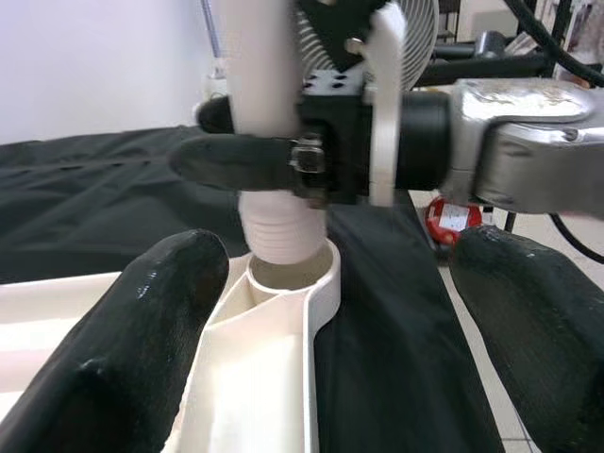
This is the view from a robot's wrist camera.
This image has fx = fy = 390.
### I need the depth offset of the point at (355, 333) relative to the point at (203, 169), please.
1.6 inches

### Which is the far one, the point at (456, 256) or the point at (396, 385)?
the point at (396, 385)

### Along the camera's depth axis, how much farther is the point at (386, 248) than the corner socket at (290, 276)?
2.2 inches

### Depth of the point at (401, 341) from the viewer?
7.7 inches

